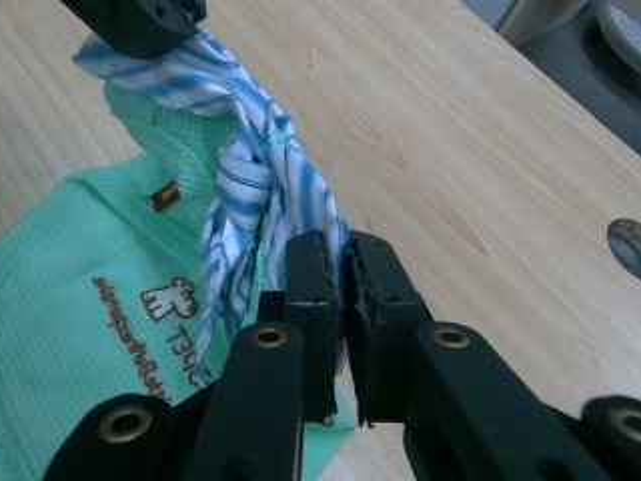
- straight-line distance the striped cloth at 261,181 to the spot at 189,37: 0.052 metres
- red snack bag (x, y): no red snack bag in this image
